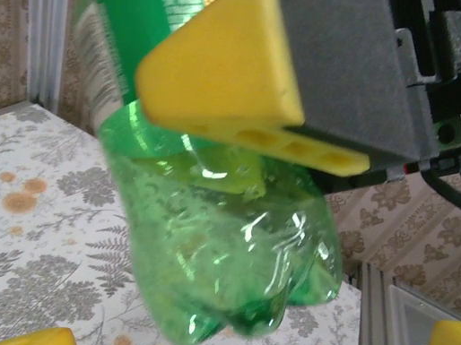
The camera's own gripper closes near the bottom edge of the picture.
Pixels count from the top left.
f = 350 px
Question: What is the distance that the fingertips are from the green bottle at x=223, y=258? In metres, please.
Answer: 0.023

